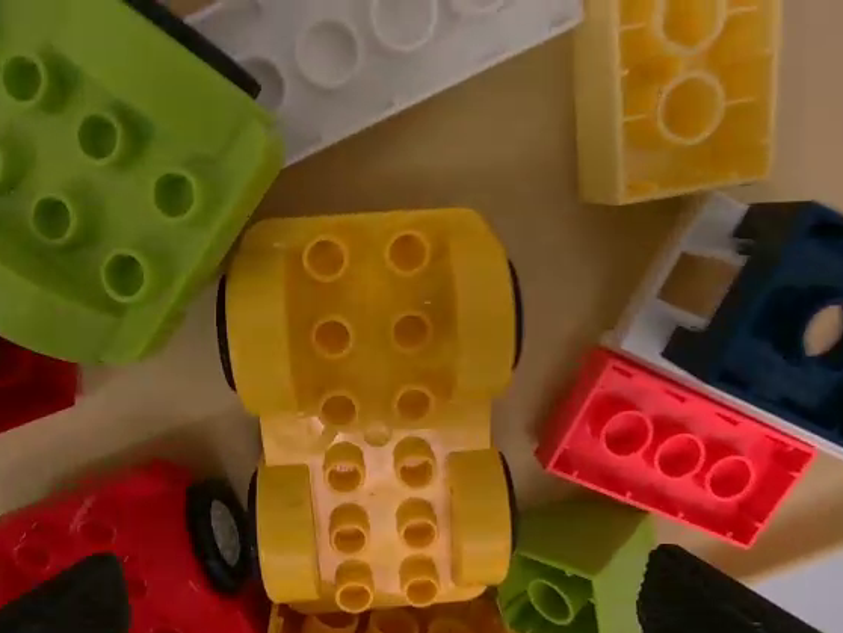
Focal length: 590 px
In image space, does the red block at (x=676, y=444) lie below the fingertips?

Nope

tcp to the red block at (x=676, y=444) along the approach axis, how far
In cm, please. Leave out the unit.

5.7

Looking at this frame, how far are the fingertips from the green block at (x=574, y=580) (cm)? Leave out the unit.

7.4

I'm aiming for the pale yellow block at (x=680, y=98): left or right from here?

right

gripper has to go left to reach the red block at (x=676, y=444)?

Nope

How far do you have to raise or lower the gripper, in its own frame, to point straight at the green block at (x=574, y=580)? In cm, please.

down 4.1

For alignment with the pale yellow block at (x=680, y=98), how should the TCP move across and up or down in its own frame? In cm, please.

right 6.0, up 7.0

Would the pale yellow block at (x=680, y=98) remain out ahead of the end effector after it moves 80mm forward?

Nope

